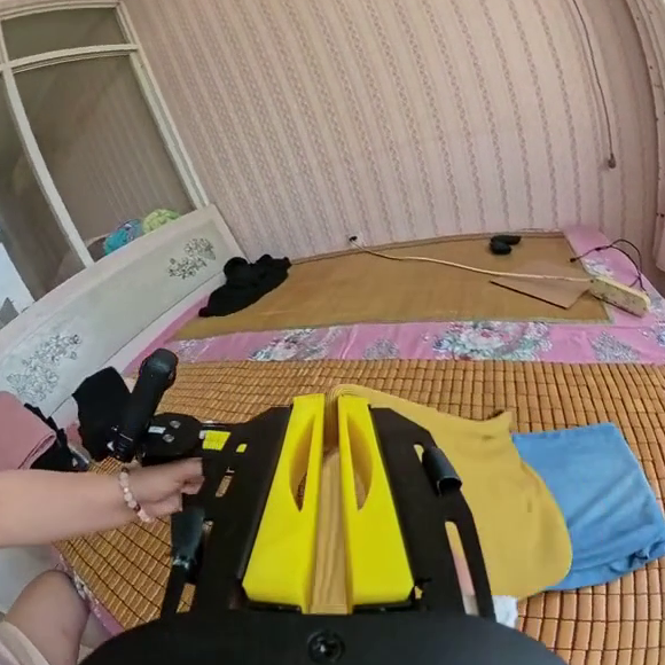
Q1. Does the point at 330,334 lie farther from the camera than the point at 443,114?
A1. No

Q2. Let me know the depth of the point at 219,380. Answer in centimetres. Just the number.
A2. 110

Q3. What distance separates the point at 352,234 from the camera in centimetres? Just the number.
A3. 197

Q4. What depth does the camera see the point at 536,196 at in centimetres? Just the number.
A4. 143

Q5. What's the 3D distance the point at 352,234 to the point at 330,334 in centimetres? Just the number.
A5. 104

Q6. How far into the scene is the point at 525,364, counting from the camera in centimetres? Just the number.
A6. 72

